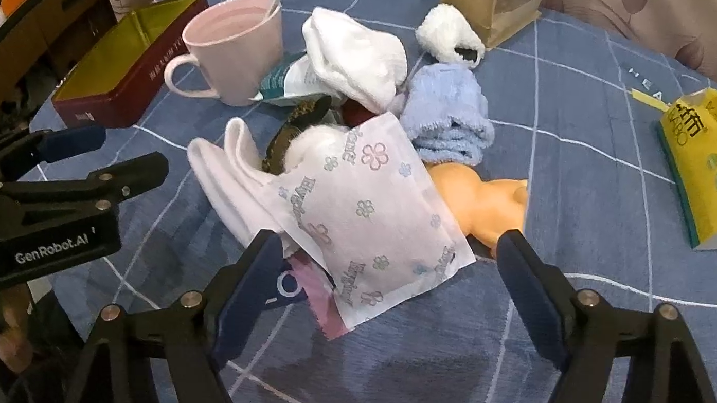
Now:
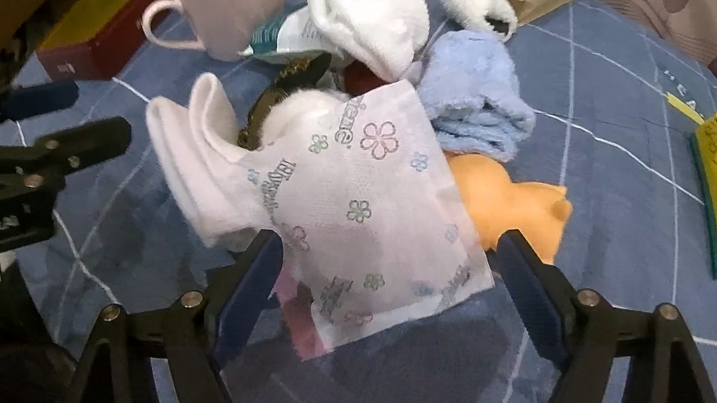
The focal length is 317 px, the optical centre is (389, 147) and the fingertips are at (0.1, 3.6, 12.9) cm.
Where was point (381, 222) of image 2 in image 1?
[382, 215]
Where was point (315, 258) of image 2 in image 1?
[335, 248]
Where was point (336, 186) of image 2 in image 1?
[346, 193]
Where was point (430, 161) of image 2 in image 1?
[413, 169]
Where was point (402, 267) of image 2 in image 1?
[402, 250]
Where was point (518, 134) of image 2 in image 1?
[481, 143]
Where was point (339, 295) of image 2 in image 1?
[355, 277]
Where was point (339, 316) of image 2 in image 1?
[356, 297]
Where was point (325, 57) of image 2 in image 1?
[326, 98]
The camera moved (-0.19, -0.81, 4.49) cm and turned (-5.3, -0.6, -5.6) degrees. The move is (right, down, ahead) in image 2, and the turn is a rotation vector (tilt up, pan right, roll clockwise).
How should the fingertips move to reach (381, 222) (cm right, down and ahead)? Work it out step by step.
In image 1: (382, 215)
Lens distortion: small
Corrected for the turn = (382, 215) rotated by (5.3, 0.6, 5.6) degrees = (380, 184)
Disparity in y = 184 - 222 = -38 px
Pixels from centre = 184 - 147 = 37 px
Depth = (focal length · move down - pixels from centre · move ahead) / disparity = (317 · (-0.81) - 37 · 4.49) / (-38) = (-256.77 - 166.13) / (-38) = -422.9 / (-38) = 11.1 cm
Right of the camera = (x - centre x) · depth / focal length = (381 - 389) · 11.1 / 317 = -0.3 cm
Down from the camera = (y - centre y) · depth / focal length = (222 - 147) · 11.1 / 317 = 2.6 cm
Offset = (right, down, depth) - fingertips = (-0.3, 2.6, 11.1) - (0.1, 3.6, 12.9) = (-0.4, -1.0, -1.8) cm
Would the fingertips close on that exact spot? maybe
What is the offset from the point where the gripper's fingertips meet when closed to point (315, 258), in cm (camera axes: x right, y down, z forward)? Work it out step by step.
In image 1: (335, 248)
Lens distortion: small
Corrected for the turn = (335, 248) rotated by (5.3, 0.6, 5.6) degrees = (332, 211)
Disparity in y = 211 - 258 = -47 px
Pixels from centre = 211 - 147 = 64 px
Depth = (focal length · move down - pixels from centre · move ahead) / disparity = (317 · (-0.81) - 64 · 4.49) / (-47) = (-256.77 - 287.36) / (-47) = -544.13 / (-47) = 11.6 cm
Right of the camera ≈ -2.9 cm
Down from the camera ≈ 4.3 cm
Offset = (right, down, depth) - fingertips = (-2.9, 4.3, 11.6) - (0.1, 3.6, 12.9) = (-3.0, 0.7, -1.3) cm
Would the fingertips close on that exact spot? maybe
